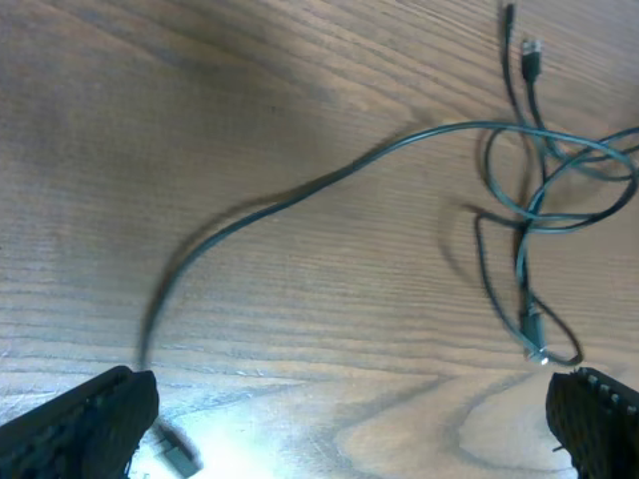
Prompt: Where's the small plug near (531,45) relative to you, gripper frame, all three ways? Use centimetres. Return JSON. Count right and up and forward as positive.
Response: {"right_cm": 15.3, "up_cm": 6.0, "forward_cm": 34.0}

